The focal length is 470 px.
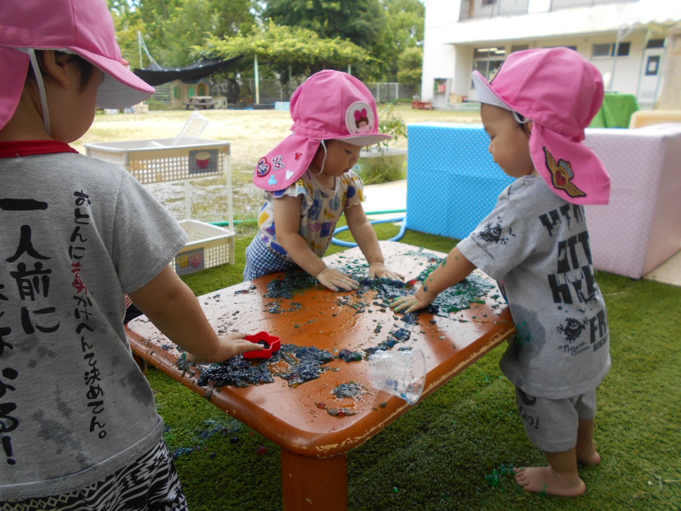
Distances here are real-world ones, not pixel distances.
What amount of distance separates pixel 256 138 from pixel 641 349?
23.6 ft

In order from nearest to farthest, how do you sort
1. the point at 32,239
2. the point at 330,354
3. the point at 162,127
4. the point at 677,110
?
the point at 32,239 < the point at 330,354 < the point at 677,110 < the point at 162,127

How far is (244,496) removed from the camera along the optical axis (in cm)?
138

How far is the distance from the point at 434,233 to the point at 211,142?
189 centimetres

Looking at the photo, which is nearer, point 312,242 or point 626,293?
point 312,242

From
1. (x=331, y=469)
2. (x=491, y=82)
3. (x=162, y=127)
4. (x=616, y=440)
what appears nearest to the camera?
(x=331, y=469)

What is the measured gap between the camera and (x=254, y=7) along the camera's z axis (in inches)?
301

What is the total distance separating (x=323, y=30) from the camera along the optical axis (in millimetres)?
8242

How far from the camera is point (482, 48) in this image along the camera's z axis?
720 inches

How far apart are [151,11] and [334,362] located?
24.6 feet

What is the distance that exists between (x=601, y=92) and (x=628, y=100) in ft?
20.7

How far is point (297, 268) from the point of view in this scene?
1.75m

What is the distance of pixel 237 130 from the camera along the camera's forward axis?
8.34 m

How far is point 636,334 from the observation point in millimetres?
2287

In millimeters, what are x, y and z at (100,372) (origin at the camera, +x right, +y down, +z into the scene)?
(-360, 176, 703)

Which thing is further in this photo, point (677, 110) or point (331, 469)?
point (677, 110)

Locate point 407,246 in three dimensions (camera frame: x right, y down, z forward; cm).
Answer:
(28, -4, 196)

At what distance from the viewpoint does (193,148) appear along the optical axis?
279cm

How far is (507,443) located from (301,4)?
810 cm

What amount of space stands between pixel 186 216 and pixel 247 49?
485 centimetres

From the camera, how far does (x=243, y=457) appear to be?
1.53 metres

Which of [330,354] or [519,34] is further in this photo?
[519,34]

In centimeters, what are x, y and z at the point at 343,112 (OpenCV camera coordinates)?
(1, -44, 145)
